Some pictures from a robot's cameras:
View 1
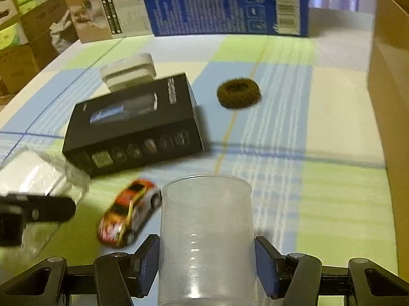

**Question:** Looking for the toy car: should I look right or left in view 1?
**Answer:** left

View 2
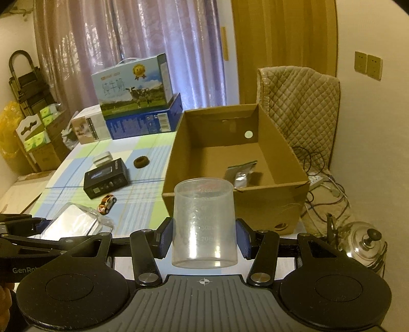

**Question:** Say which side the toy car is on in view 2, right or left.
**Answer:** left

